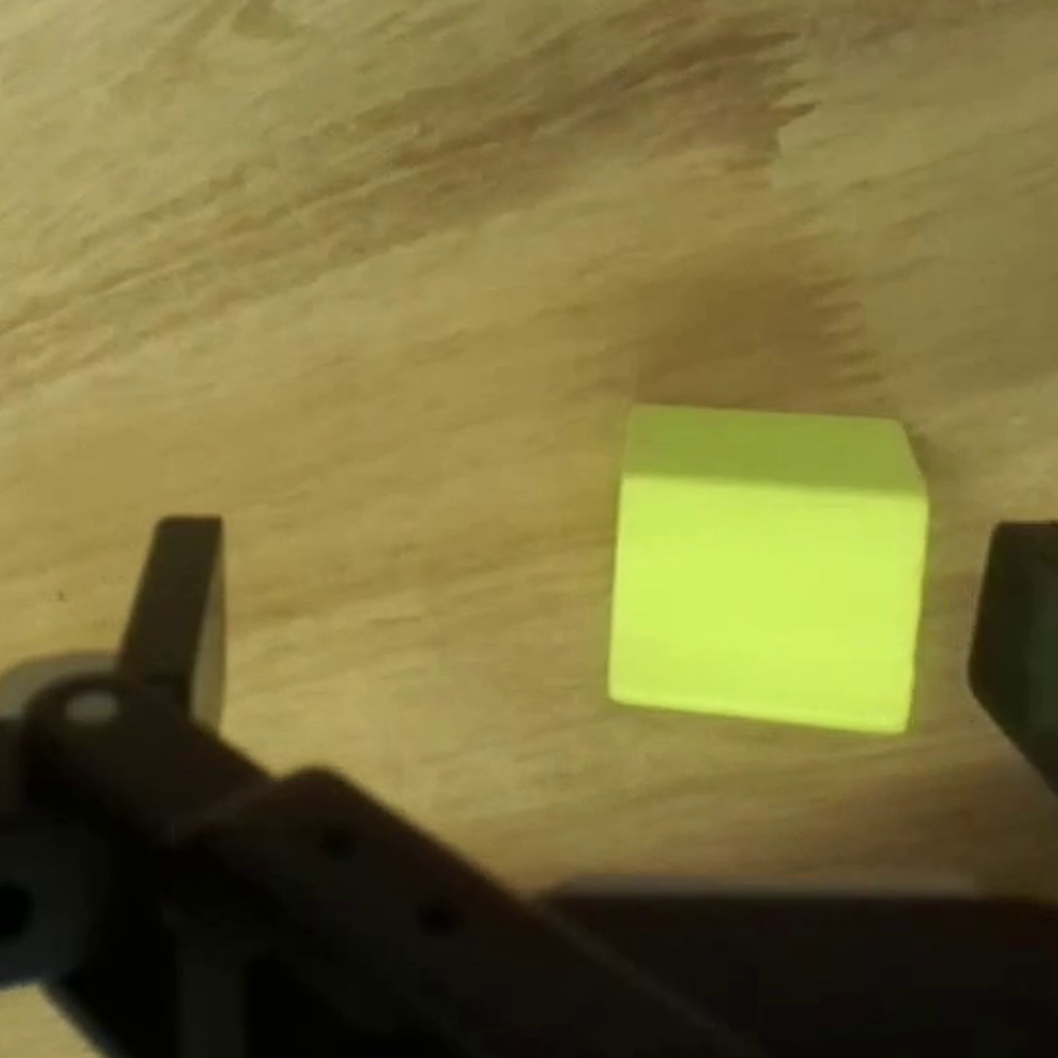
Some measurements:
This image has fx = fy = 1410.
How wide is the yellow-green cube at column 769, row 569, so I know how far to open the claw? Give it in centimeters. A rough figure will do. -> 3 cm.
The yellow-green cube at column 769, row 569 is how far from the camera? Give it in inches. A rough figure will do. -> 6 in.
